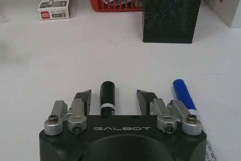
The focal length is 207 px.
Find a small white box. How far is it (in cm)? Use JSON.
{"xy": [55, 1], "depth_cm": 39.9}
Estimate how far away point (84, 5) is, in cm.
43.3
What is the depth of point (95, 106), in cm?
22.0
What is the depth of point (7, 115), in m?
0.215
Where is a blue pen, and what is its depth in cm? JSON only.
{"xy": [181, 92], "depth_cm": 21.0}
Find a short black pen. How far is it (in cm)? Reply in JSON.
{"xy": [107, 95], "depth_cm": 20.9}
